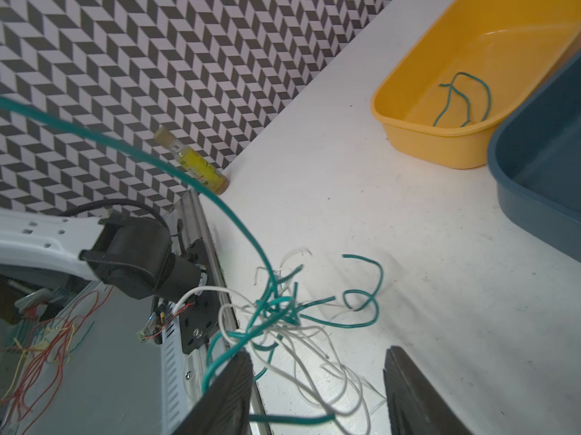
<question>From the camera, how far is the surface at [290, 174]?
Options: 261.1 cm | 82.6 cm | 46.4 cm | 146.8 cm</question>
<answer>46.4 cm</answer>
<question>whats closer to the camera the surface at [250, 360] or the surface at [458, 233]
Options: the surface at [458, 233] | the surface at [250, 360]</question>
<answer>the surface at [250, 360]</answer>
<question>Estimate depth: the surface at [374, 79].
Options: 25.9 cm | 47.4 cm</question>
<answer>47.4 cm</answer>
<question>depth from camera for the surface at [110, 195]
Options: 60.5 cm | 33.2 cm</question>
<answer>60.5 cm</answer>
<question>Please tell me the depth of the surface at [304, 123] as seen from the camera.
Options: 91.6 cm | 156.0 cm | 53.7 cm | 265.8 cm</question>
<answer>53.7 cm</answer>
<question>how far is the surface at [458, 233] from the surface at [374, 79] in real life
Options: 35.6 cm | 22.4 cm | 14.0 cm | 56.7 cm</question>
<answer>35.6 cm</answer>
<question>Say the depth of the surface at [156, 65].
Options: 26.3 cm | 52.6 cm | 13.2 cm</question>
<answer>52.6 cm</answer>
